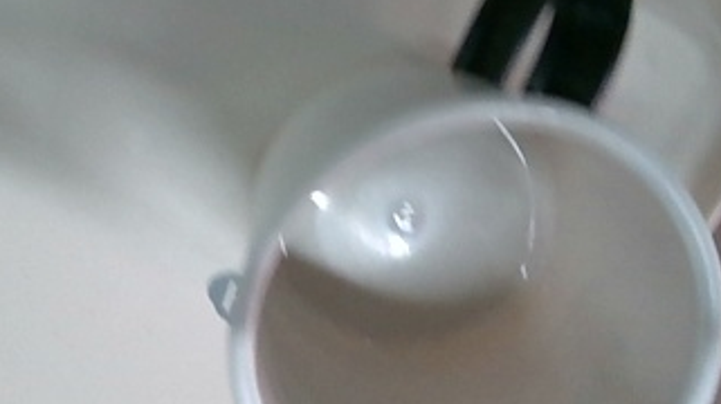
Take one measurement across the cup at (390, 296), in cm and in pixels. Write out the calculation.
Physical span ≈ 9.1 cm
Opposite edges: (227, 350), (690, 198)
Span in pixels = √((690 − 227)² + (350 − 198)²) = 487 px
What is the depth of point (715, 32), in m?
0.234
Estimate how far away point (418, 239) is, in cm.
24.5
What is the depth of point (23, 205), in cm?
24.4
